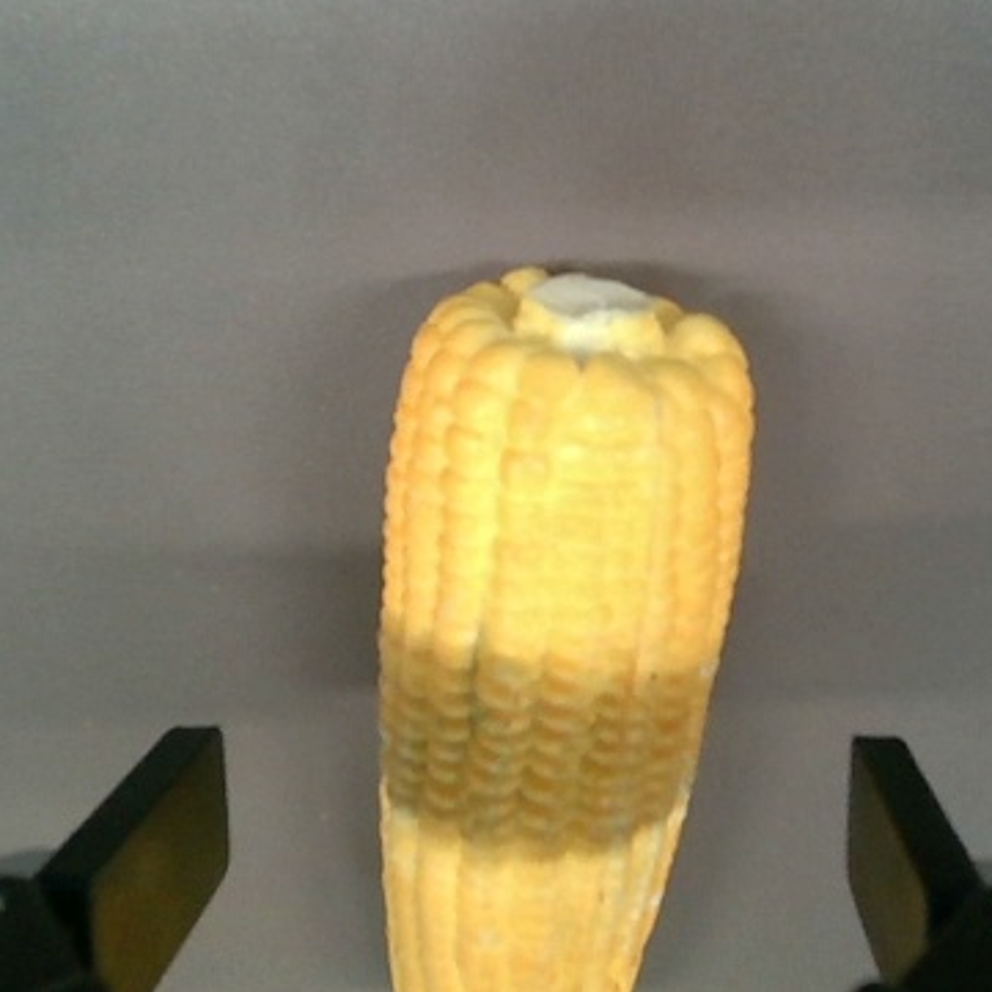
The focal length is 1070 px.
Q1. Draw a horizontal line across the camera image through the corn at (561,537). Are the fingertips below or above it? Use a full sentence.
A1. The fingertips appear below the corn at (561,537) in the camera image.

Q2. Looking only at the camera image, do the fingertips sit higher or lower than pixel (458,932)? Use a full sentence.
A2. The fingertips are higher in the camera image.

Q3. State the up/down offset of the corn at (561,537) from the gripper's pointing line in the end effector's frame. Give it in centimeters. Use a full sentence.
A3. Relative to where the jaws point in the wrist view, the corn at (561,537) is 4.3 centimeters up.

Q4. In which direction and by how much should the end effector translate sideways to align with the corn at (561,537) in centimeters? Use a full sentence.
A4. The sideways correction needed to align the end effector with the corn at (561,537) is 0.4 centimeters to the right.

